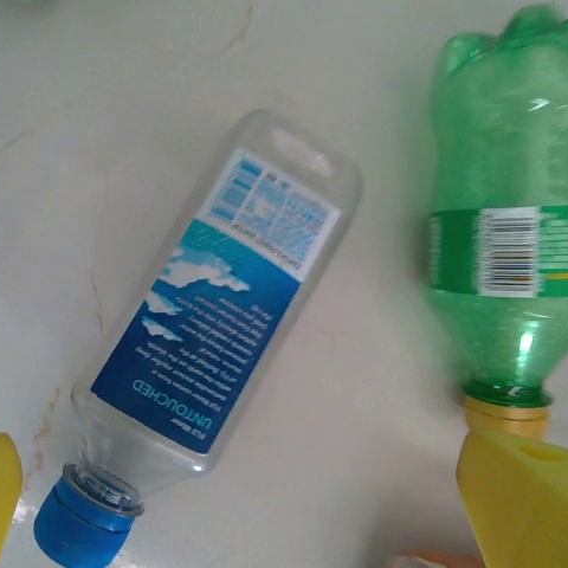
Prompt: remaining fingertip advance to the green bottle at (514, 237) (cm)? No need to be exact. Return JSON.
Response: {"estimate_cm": 8}

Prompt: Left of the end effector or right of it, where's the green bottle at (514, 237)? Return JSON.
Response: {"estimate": "right"}

